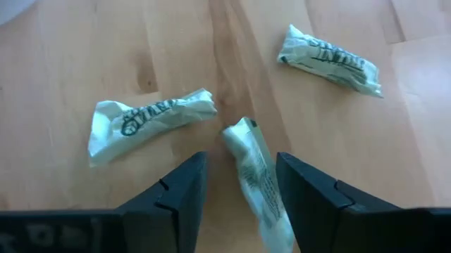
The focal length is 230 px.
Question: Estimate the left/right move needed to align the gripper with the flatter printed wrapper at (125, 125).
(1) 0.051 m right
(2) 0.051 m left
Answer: (2) 0.051 m left

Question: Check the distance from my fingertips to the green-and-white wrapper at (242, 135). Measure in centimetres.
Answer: 1.5 cm.

